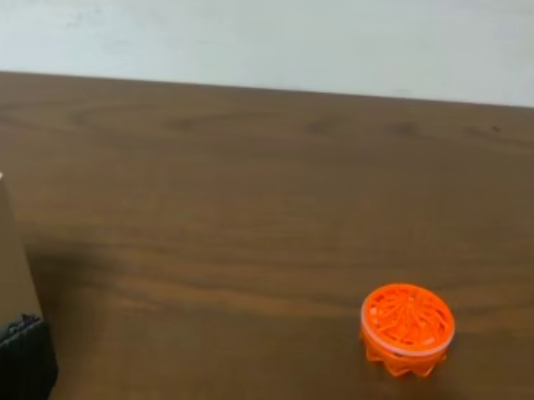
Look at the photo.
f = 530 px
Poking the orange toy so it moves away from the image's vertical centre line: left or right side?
Left
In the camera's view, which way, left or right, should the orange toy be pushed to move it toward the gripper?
Left
